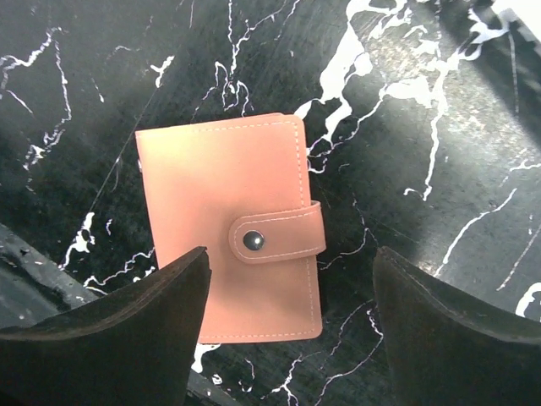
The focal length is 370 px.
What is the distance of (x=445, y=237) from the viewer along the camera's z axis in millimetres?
162

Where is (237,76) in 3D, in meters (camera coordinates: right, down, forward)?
(-0.015, -0.057, 0.167)

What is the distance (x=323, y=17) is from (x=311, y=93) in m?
0.031

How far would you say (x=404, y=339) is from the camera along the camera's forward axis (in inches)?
4.05

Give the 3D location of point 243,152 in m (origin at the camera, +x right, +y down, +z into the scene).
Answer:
(-0.011, -0.022, 0.159)

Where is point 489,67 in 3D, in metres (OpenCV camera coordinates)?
(0.088, -0.055, 0.141)

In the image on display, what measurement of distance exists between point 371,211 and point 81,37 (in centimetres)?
16.1

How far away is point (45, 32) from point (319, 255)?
17.3 cm

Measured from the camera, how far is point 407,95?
15.1 centimetres

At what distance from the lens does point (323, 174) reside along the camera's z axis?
0.169 metres

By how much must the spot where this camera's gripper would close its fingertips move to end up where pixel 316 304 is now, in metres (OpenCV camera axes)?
(0.014, 0.027, 0.021)

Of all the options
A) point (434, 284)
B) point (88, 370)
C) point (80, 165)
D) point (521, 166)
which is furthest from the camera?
point (80, 165)

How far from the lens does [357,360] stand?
18.8 centimetres

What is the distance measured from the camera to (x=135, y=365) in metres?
0.082

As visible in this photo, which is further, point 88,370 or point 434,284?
point 434,284

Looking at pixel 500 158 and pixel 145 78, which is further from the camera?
pixel 145 78

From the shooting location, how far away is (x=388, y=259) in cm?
12.5

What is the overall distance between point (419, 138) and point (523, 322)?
9.9 centimetres

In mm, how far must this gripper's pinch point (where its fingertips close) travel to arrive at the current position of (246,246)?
23

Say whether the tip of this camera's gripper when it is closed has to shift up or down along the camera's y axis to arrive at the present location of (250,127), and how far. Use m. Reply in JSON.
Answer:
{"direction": "up", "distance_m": 0.053}

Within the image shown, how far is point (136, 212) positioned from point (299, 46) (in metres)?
0.117

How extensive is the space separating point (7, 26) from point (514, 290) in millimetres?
275

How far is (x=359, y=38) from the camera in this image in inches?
5.93

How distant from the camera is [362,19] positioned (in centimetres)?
14.9

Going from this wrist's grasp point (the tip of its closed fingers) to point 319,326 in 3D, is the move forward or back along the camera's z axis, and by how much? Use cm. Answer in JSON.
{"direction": "forward", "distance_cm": 2.4}

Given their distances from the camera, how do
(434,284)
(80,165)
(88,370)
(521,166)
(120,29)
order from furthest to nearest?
1. (80,165)
2. (120,29)
3. (521,166)
4. (434,284)
5. (88,370)
